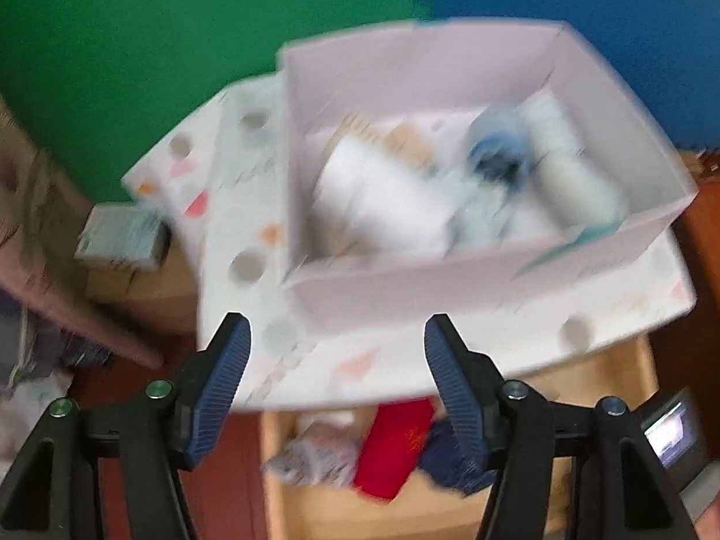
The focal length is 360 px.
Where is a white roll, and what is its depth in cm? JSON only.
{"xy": [394, 211], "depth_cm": 19.9}
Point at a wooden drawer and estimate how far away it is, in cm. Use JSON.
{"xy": [320, 528], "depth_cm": 27.9}
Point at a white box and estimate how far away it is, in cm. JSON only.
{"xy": [404, 69], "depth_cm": 32.7}
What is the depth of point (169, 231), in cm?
62.0
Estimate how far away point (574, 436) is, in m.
0.06
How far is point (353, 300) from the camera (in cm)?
20.4
